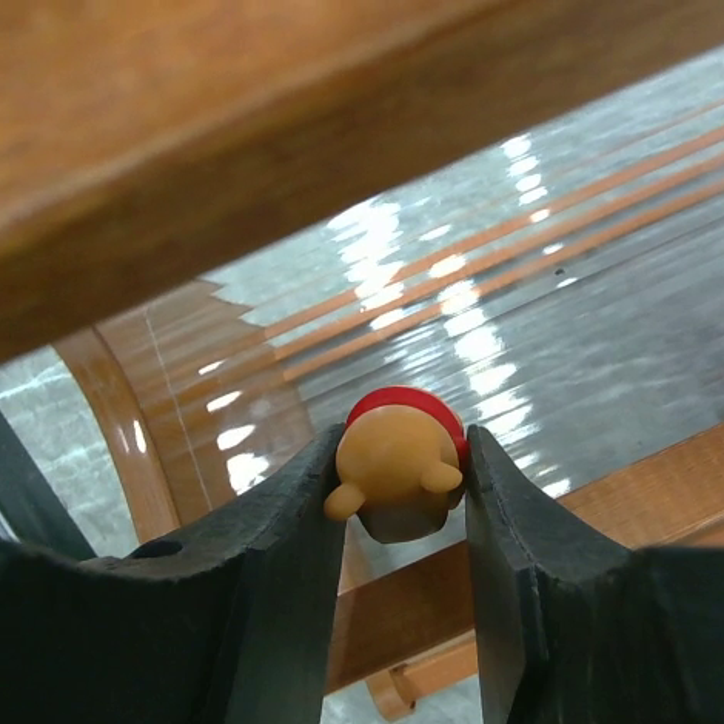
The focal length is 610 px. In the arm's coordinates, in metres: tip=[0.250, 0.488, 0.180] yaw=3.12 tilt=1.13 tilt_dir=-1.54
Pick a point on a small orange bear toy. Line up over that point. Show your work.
Small orange bear toy: pixel (404, 445)
Spot straight below the gripper: (405, 441)
Error right in the picture ≈ 0.005 m
Error up in the picture ≈ -0.006 m
Picture right, in the arm's axes = (cos(yaw), sin(yaw)) = (cos(3.12), sin(3.12)) = (-1.000, 0.022)
Picture up, in the arm's axes = (-sin(yaw), cos(yaw)) = (-0.022, -1.000)
Move = error right × picture right + error up × picture up = 0.005 × (-1.000, 0.022) + (-0.006) × (-0.022, -1.000) = (-0.005, 0.006) m
Goal = tip + move = (0.250, 0.488) + (-0.005, 0.006) = (0.245, 0.494) m
Distance to move = √((-0.005)² + 0.006²) = 0.008 m
Lined up to begin with (within 0.02 m)? 0.008 < 0.02, so yes
